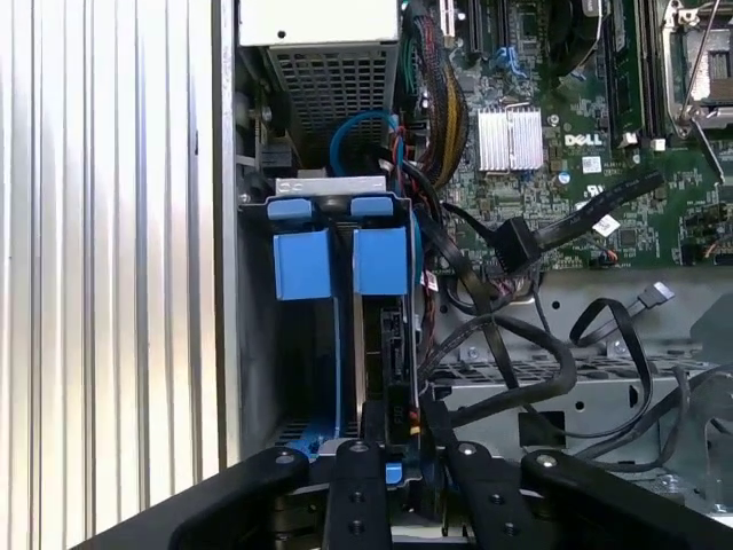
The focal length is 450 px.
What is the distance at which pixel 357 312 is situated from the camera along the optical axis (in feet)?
0.60

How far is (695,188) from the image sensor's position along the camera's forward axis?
31.6cm

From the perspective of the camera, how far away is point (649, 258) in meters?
0.31

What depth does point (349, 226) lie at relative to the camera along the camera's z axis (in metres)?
0.19

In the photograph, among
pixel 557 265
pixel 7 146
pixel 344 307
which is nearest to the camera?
pixel 344 307

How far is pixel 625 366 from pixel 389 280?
0.608ft

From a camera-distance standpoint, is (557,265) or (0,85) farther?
(0,85)

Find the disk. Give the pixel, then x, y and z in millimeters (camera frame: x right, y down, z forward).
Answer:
(388, 345), at (9, 26, 183)

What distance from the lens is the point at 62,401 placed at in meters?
0.33

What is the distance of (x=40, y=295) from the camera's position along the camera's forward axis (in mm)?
334

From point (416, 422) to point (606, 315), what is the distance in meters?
0.21

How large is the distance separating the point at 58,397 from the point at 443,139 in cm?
32.6

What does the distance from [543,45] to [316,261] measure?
10.15 inches

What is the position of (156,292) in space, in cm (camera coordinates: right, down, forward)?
(-15.7, 0.9, 33.6)

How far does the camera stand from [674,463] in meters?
0.21

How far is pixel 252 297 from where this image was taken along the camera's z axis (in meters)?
0.20

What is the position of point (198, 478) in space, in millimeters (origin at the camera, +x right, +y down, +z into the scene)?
(-124, 145, 330)

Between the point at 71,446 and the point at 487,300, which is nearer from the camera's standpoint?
the point at 487,300
